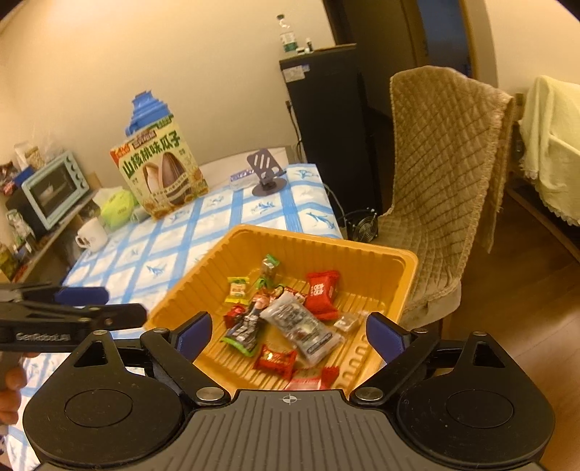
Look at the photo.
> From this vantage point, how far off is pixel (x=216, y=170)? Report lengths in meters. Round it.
0.87 m
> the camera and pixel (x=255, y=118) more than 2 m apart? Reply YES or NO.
NO
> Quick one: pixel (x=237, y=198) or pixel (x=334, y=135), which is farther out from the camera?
pixel (x=334, y=135)
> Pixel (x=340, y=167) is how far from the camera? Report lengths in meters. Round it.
1.05 m
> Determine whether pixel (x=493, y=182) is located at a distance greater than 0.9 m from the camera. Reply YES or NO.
NO
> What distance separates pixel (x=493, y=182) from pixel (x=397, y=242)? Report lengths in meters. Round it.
0.41 m
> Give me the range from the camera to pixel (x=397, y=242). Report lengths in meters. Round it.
0.85 m
